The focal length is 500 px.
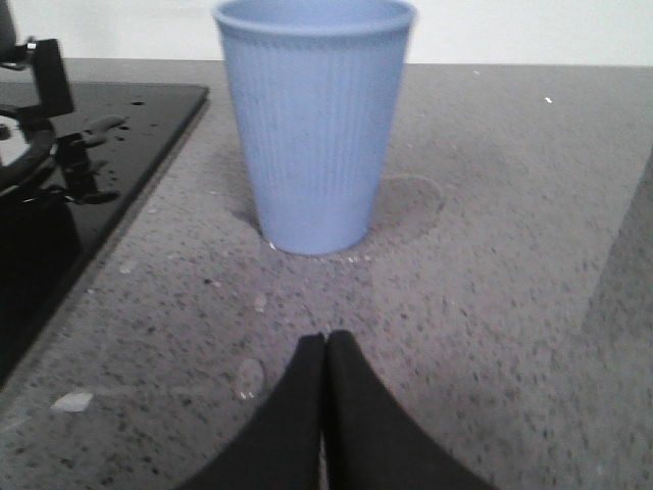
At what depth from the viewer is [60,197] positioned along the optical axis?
0.282m

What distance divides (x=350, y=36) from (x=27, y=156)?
9.06 inches

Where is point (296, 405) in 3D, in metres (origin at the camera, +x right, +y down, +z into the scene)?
(-0.004, 0.027, 0.078)

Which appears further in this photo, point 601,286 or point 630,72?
point 630,72

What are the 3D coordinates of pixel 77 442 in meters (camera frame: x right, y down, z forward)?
(-0.079, 0.067, 0.163)

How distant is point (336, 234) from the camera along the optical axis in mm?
230

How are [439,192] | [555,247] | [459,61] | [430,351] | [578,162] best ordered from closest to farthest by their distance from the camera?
[430,351]
[555,247]
[439,192]
[578,162]
[459,61]

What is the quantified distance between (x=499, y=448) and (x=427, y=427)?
24mm

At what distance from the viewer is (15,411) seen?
0.562ft

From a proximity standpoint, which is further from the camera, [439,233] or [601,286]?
[439,233]

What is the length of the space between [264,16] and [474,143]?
199mm

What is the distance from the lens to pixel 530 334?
211mm

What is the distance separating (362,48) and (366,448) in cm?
14.3

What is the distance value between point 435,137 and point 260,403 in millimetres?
264

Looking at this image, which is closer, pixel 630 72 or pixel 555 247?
pixel 555 247

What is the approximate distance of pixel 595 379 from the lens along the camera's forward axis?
0.192m

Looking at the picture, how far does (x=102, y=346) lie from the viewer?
0.197 m

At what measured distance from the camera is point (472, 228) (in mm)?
275

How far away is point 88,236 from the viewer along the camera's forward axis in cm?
25.2

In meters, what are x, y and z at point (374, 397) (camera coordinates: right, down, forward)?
(0.008, 0.026, 0.080)

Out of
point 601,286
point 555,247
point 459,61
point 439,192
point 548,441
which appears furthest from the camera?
point 459,61

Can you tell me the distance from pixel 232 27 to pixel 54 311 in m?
0.137

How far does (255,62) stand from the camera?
18.0cm
